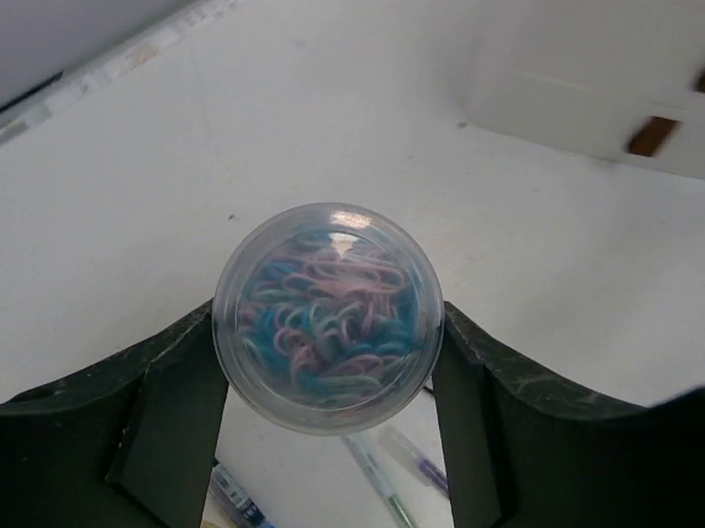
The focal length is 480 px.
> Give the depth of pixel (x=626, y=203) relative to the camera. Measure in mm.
389
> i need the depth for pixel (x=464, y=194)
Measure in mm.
384
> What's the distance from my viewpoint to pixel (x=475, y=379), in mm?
94
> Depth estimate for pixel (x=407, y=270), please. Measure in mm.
131
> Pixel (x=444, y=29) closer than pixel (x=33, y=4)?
No
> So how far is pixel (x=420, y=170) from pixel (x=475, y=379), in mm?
313
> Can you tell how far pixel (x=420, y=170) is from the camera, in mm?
389
